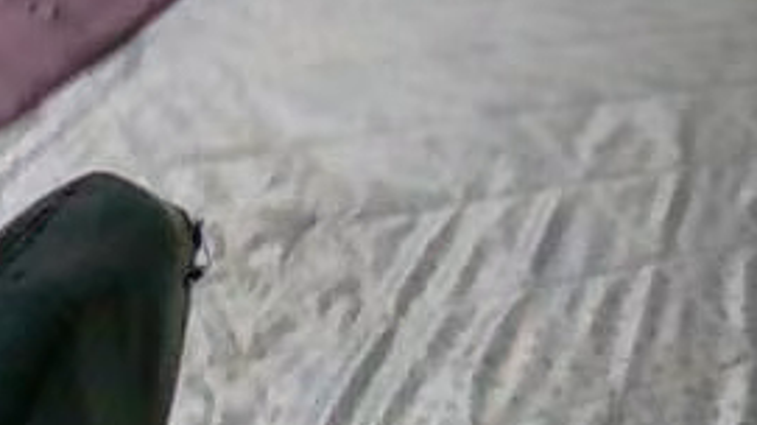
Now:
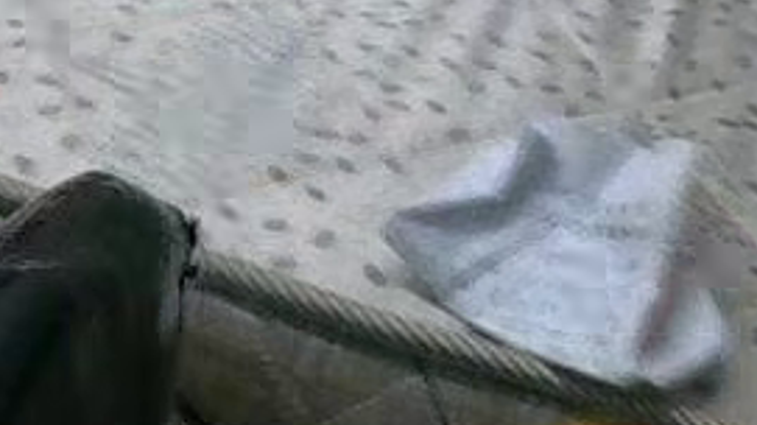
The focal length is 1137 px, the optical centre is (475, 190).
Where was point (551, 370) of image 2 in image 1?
out of view
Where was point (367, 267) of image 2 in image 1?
out of view
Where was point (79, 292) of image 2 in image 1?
on the gripper
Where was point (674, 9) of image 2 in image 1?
out of view
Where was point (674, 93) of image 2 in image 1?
out of view
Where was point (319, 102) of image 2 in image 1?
out of view
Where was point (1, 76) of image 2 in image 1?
out of view
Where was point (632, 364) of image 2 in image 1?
out of view
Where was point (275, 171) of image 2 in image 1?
out of view
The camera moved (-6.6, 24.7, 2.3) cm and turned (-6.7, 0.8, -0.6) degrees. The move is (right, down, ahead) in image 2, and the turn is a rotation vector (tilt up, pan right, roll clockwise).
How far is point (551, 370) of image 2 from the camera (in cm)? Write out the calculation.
Same point in image 1: out of view, so can't triangulate
Estimated depth ≈ 34.0 cm
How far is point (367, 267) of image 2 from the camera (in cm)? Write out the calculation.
Same point in image 1: out of view, so can't triangulate
Estimated depth ≈ 36.9 cm
